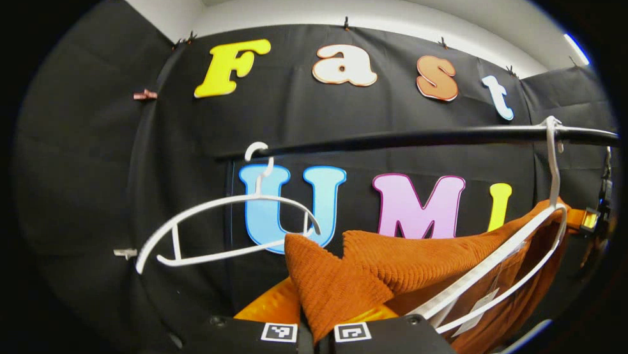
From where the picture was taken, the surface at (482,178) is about 0.576 metres away.
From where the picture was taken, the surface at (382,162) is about 0.609 metres away.
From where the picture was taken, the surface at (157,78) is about 0.668 metres away.
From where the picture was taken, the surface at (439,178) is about 0.592 metres away.
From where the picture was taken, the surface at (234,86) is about 0.649 metres away.
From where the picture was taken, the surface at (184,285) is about 0.592 metres away.
